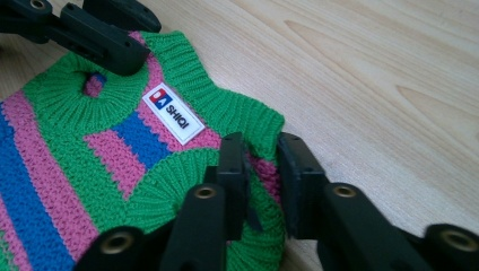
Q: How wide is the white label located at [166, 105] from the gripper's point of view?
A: 1.2 centimetres
